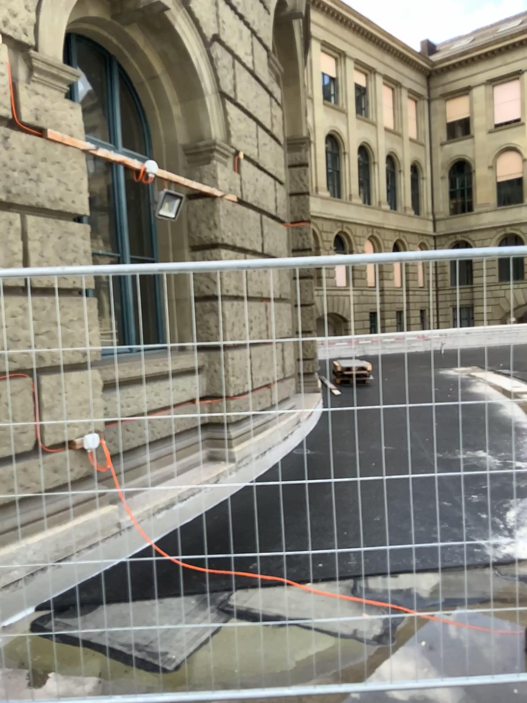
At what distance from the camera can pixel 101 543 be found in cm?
393

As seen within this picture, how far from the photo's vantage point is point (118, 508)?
407 cm

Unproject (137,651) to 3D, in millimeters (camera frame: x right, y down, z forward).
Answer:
(-663, 1568, 3010)

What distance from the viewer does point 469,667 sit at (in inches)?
111

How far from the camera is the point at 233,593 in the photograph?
361 centimetres

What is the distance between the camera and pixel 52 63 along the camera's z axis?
3793 mm

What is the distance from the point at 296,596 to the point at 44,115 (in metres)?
3.42

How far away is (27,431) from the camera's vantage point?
138 inches

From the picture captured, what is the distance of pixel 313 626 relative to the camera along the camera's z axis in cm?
318

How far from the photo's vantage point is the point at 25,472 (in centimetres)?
354

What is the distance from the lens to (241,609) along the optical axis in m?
3.40

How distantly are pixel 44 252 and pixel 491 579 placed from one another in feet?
11.3

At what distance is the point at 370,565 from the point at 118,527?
1.74 m

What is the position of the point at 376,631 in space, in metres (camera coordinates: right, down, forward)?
(0.60, 1.51, 3.09)

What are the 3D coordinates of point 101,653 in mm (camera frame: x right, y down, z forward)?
(-851, 1587, 3018)
